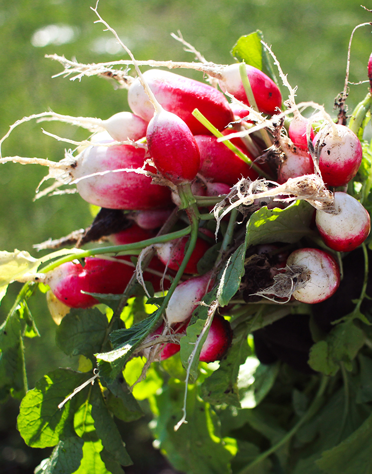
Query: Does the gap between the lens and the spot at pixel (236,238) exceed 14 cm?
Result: Yes
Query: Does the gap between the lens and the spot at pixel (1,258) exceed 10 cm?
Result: Yes
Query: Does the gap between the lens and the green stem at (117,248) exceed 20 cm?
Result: Yes
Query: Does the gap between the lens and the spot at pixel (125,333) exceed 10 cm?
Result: Yes
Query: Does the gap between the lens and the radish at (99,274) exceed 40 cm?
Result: No
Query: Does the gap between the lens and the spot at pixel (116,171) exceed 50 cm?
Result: No
